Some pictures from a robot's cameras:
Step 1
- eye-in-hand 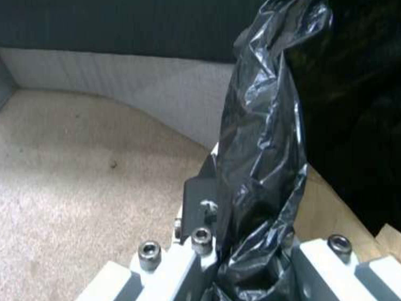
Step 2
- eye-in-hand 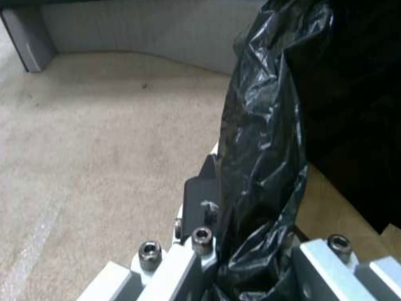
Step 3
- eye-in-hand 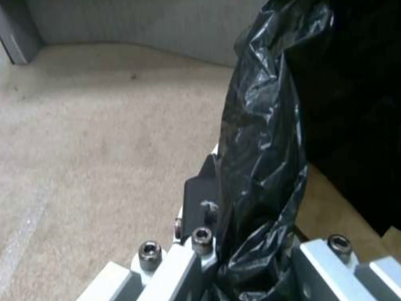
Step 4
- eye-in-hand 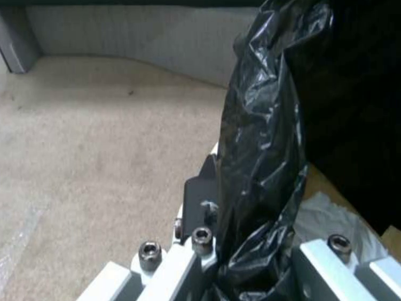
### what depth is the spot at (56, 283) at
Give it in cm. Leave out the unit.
42.0

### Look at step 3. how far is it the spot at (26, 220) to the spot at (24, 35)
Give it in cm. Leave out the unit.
57.7

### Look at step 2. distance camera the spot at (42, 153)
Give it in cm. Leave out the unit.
62.7

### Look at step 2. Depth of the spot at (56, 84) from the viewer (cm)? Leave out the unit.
81.9

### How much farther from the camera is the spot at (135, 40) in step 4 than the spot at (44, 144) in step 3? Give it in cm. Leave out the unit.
21.3

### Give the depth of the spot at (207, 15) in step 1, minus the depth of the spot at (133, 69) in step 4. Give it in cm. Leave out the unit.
-48.6

